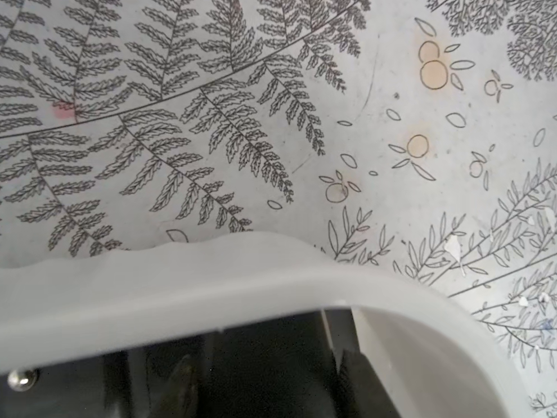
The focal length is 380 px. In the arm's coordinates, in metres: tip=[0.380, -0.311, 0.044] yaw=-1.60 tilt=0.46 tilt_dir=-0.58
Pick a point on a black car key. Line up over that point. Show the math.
Black car key: pixel (269, 413)
Where the gripper would land: (266, 371)
Gap right in the image ≈ -0.005 m
Gap up in the image ≈ 0.007 m, ignoring height (the point only appears below the landing spot because of the viewpoint)
Image right, in the arm's axes = (cos(yaw), sin(yaw)) = (cos(-1.60), sin(-1.60)) = (-0.029, -1.000)
Image up, in the arm's axes = (-sin(yaw), cos(yaw)) = (1.000, -0.029)
Move = gap right * image right + gap up * image up = -0.005 * (-0.029, -1.000) + 0.007 * (1.000, -0.029) = (0.007, 0.005) m
Goal = tip + move = (0.380, -0.311) + (0.007, 0.005) = (0.387, -0.306) m
Length of the move = sqrt(0.007^2 + 0.005^2) = 0.009 m
Lined up before the move (within 0.02 m)? 0.009 < 0.02, so yes
